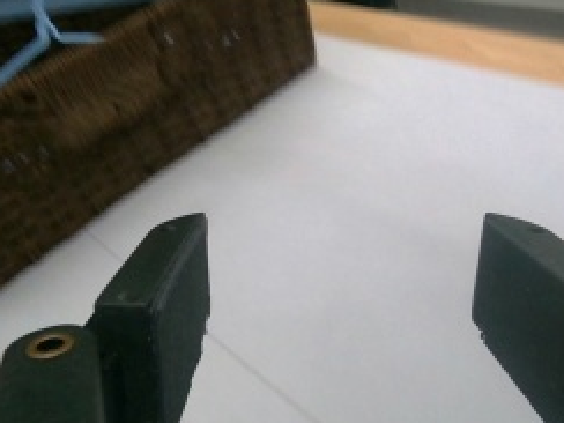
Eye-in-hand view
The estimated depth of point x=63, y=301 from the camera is 31.5 centimeters.
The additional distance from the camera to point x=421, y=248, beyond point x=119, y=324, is 21.1 centimeters.
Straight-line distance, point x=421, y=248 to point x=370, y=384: 8.8 centimeters.
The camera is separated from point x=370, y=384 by 23.1 centimeters.
